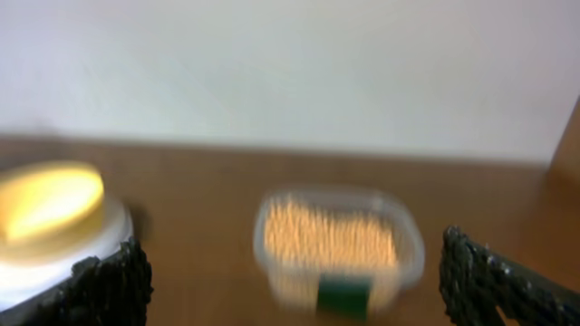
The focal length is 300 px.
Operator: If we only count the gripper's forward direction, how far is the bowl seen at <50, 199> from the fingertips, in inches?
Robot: 8.3 inches
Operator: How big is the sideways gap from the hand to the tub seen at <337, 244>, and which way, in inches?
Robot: right: 2.0 inches
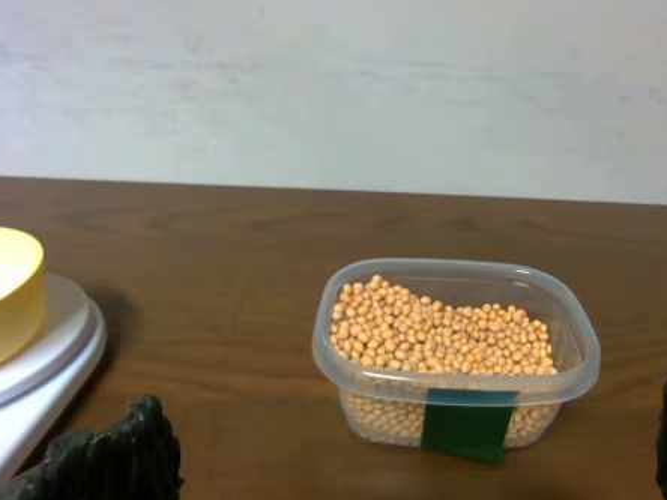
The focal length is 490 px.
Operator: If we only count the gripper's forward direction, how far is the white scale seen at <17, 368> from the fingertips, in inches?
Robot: 6.2 inches
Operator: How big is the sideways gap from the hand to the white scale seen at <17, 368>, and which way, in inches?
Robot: left: 8.8 inches
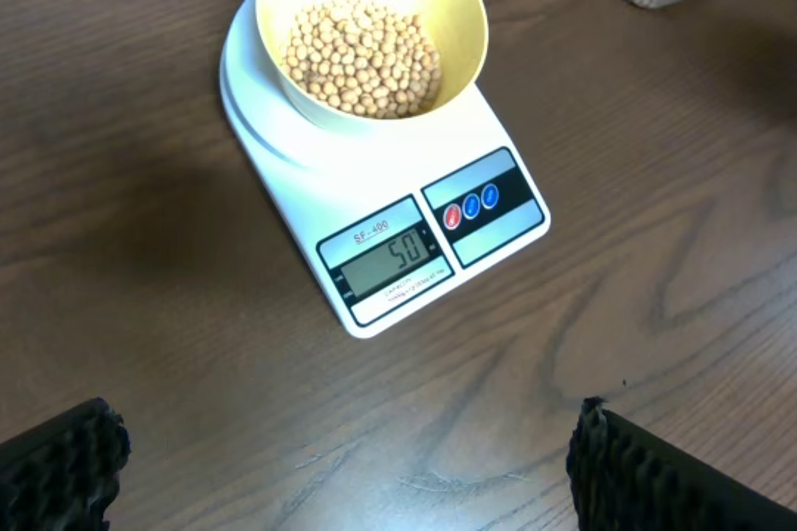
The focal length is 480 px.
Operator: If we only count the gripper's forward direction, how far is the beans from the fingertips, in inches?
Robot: 8.7 inches
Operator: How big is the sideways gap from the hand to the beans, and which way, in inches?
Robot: right: 0.2 inches
